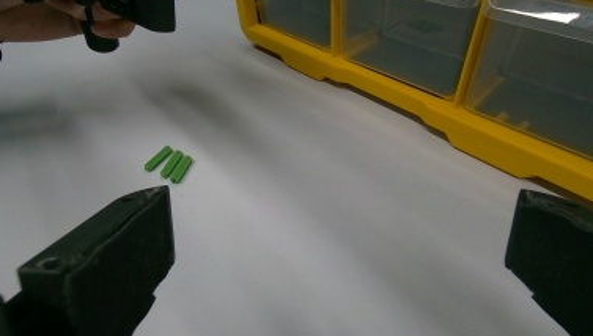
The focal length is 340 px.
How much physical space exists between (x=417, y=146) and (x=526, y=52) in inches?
3.45

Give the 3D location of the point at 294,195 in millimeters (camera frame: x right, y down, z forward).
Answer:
(-1, 18, 227)

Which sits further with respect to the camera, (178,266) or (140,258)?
(178,266)

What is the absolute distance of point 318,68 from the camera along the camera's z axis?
320 millimetres

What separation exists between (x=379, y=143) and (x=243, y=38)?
0.828 ft

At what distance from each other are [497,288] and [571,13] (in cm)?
13.7

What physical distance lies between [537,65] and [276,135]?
17.8 centimetres

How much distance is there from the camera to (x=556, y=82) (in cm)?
18.8

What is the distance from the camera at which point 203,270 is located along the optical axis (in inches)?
7.59

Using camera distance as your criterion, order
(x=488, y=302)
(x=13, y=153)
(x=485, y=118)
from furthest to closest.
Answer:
1. (x=13, y=153)
2. (x=485, y=118)
3. (x=488, y=302)

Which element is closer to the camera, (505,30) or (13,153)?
(505,30)

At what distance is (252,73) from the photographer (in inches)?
14.01

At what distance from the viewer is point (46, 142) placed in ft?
0.982

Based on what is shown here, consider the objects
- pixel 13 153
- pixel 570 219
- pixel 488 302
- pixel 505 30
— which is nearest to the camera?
pixel 570 219

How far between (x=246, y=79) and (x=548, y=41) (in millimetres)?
250

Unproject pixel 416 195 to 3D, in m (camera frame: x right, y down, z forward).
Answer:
(0.076, 0.018, 0.216)

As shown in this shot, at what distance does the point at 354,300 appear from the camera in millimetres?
171

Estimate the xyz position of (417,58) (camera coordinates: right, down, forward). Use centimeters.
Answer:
(8.9, -8.0, 24.9)

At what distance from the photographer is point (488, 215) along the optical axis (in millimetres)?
199

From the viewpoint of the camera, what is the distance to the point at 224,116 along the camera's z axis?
30.2cm

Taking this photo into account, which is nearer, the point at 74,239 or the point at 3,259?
the point at 74,239

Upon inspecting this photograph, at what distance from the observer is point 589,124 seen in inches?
7.30

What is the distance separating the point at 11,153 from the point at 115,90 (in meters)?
0.107
